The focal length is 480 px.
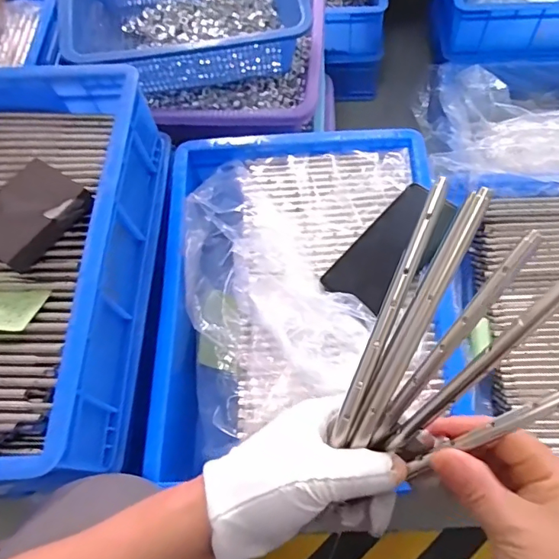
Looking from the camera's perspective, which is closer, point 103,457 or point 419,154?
point 103,457

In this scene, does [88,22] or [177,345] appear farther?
[88,22]

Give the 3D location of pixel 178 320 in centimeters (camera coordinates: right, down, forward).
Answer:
(-10.5, 4.4, 52.1)

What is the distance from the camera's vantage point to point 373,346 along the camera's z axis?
0.860 ft

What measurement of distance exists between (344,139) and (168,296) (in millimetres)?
291

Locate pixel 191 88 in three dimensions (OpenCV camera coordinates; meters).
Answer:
(-0.121, -0.265, 0.682)

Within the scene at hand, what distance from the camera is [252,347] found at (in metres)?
0.484

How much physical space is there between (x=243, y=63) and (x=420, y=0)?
2.623ft

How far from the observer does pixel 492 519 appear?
9.06 inches

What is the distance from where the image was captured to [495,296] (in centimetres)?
23.1

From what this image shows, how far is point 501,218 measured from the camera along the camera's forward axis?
2.230 feet

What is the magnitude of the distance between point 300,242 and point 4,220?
0.291 metres

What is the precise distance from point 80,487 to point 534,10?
0.973m

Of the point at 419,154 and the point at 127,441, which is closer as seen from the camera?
the point at 127,441

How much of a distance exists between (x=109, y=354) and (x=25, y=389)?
8.3 centimetres

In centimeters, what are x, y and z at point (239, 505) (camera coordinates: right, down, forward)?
(-2.0, 11.4, 24.4)

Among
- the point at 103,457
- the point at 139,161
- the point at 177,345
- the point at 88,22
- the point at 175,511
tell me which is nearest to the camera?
the point at 175,511

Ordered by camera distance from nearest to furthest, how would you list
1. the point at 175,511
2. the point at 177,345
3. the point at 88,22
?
the point at 175,511 < the point at 177,345 < the point at 88,22

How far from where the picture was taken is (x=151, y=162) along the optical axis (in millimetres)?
583

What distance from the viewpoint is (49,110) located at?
575mm

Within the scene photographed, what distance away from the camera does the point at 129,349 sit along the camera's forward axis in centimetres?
49.6

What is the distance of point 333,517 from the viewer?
684 millimetres

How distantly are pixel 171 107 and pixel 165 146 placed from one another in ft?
0.408
